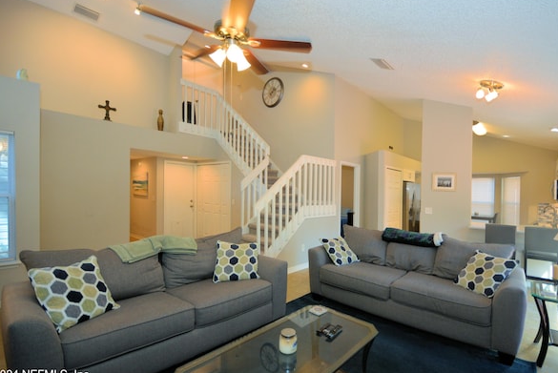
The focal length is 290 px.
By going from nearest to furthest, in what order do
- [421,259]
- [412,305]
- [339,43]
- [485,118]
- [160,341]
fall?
[160,341] < [412,305] < [421,259] < [339,43] < [485,118]

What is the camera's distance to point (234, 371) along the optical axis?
1689 mm

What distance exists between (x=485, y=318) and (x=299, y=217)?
294 cm

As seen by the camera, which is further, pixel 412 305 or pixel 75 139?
pixel 75 139

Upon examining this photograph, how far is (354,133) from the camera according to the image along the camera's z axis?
634cm

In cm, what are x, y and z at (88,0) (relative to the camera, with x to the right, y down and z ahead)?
(-307, -300, 476)

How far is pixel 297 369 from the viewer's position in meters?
1.70

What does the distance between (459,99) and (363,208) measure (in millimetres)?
2946

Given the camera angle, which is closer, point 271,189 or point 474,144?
point 271,189

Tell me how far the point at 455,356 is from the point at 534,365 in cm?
57

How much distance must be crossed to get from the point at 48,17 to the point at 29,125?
8.02 ft

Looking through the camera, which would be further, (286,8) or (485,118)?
(485,118)

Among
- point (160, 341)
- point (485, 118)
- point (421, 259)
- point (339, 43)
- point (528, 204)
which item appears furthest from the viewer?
point (528, 204)

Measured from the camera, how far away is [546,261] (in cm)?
420

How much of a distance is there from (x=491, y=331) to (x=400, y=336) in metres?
0.75

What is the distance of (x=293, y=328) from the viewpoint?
2156mm

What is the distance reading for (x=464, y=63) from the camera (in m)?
3.35

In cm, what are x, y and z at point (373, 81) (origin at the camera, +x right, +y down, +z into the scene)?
(182, -201, 545)

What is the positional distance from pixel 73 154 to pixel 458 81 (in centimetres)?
579

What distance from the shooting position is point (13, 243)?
3.51 m

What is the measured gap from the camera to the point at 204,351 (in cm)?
239

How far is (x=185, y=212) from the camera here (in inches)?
276

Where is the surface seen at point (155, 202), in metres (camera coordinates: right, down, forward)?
(-2.88, 0.38, 6.78)
